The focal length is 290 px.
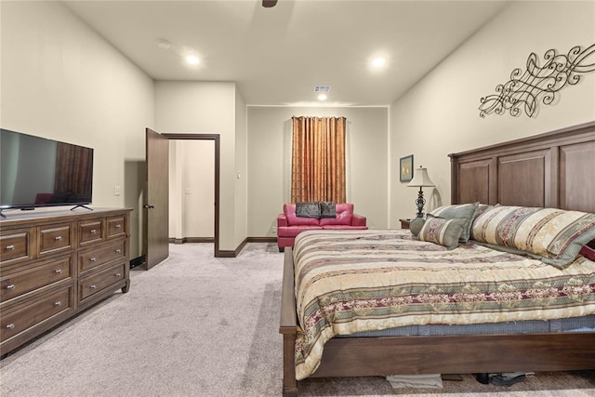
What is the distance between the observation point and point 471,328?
149 cm

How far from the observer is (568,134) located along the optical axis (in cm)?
211

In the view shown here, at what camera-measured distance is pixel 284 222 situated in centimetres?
522

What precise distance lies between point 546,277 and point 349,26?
2.91 meters

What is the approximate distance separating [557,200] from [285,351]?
7.69ft

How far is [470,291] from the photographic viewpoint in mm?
1468

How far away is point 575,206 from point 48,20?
4.65 metres

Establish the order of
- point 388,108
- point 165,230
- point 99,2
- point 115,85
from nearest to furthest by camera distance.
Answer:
point 99,2 → point 115,85 → point 165,230 → point 388,108

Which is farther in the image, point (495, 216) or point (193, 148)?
point (193, 148)

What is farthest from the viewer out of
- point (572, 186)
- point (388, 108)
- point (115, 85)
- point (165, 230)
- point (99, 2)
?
point (388, 108)

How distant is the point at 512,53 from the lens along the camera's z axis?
2717mm

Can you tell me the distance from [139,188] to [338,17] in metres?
3.50

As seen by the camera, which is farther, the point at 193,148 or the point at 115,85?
the point at 193,148

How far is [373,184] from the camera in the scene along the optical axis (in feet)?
20.4

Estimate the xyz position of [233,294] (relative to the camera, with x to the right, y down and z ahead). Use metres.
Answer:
(-0.67, 1.01, 3.00)

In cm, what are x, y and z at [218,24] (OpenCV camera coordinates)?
(-86, -188, 309)

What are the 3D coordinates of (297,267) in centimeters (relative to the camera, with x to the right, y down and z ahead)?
(0, 50, 209)

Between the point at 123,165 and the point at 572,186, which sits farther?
the point at 123,165

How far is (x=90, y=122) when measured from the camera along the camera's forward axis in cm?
316

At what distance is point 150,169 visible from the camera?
12.9 feet

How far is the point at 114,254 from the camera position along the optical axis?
9.30 feet

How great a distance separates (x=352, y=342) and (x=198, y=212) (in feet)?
17.6

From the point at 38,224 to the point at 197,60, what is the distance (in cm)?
286
